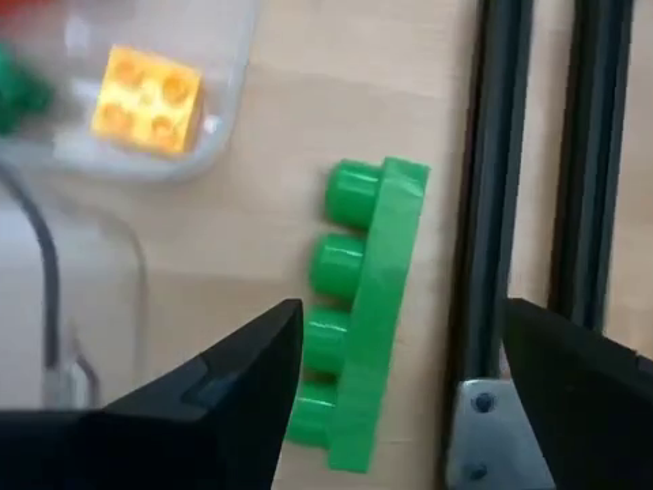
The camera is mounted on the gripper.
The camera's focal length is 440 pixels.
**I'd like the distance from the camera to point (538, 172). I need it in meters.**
Depth: 0.215 meters.

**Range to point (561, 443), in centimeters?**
It's 8.1 centimeters away.

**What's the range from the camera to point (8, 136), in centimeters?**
Close to 17.9 centimeters.

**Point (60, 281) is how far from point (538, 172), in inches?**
Looks like 8.8 inches.

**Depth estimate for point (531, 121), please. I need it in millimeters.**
214 millimeters from the camera.

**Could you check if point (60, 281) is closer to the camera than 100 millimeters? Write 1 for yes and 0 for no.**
0

